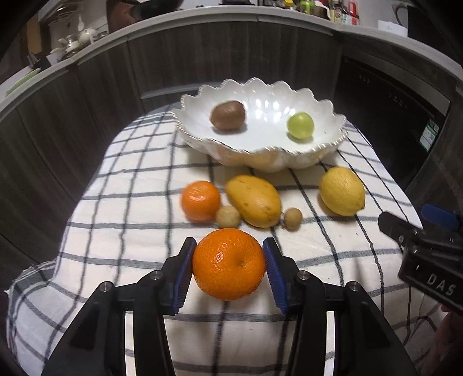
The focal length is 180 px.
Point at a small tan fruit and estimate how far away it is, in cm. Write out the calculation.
Position in the image: (227, 216)
Endpoints: (215, 217), (240, 216)
Size in pixels = sqrt((240 - 215)**2 + (217 - 216)**2) = 25 px
True size ~ 2.5 cm
Distance from the camera = focal length * true size / size in pixels = 180 * 2.5 / 25 = 18.0 cm
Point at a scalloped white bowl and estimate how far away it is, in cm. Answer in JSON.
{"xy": [264, 116], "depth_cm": 34.2}
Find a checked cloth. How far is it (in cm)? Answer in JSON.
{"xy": [127, 222], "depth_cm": 19.8}
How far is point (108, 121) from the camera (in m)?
0.799
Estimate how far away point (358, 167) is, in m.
0.251
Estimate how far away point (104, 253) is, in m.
0.169
